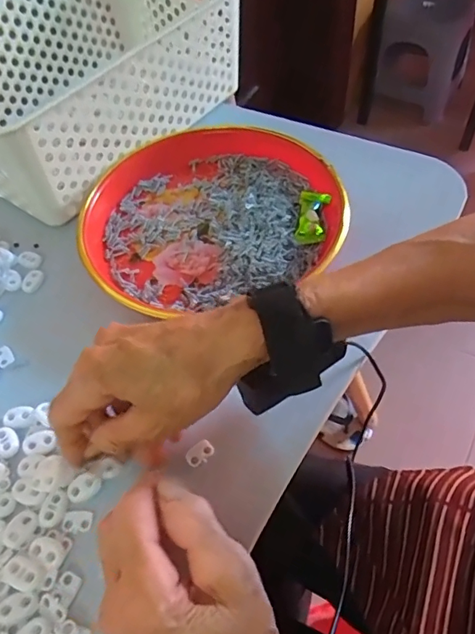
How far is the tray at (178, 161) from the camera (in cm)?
41.8
